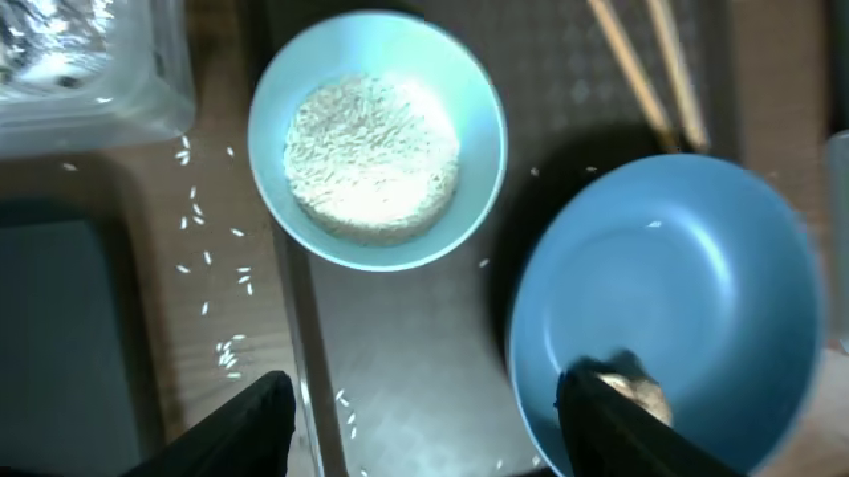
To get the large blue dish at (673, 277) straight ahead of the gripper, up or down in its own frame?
down

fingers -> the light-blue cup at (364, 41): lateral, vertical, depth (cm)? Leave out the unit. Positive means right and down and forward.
(-3.2, -6.6, 16.6)

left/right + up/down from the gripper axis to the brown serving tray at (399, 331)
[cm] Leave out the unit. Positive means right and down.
(-1.6, 8.9)

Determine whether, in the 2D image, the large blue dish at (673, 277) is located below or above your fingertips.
above

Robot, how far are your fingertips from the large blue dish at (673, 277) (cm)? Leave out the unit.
25.3

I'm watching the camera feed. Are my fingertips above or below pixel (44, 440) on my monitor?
above

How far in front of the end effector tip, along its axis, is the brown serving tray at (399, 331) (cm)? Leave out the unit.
13.4

